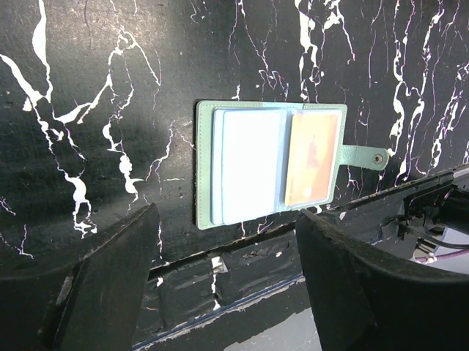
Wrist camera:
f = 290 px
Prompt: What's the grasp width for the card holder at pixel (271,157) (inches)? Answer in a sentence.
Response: Width-wise, the card holder at pixel (271,157) comes in at 4.0 in.

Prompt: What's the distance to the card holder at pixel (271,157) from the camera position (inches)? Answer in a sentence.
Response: Seen from the camera, the card holder at pixel (271,157) lies at a depth of 9.8 in.

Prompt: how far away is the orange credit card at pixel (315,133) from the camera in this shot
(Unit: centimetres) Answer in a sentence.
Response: Seen from the camera, the orange credit card at pixel (315,133) lies at a depth of 26.6 cm.

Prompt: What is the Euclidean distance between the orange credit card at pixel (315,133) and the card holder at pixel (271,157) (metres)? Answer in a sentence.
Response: In the real scene, the orange credit card at pixel (315,133) and the card holder at pixel (271,157) are separated by 0.052 m, point to point.

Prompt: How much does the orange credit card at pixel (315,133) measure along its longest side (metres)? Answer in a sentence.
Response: Measured end to end, the orange credit card at pixel (315,133) is approximately 0.088 m.

